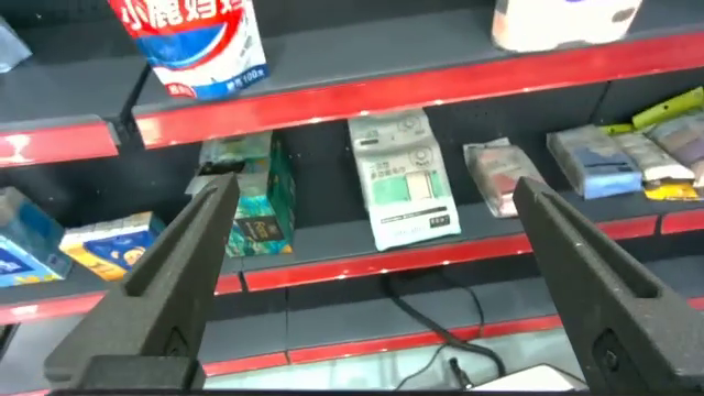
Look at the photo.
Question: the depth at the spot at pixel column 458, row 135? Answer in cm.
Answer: 88 centimetres

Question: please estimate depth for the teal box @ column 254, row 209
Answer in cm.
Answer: 61 centimetres

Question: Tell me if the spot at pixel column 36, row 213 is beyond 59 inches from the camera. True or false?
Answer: False

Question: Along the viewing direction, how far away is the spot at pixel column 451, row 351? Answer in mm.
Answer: 1010 millimetres

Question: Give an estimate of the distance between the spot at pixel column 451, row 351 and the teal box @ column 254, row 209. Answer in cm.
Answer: 72 centimetres

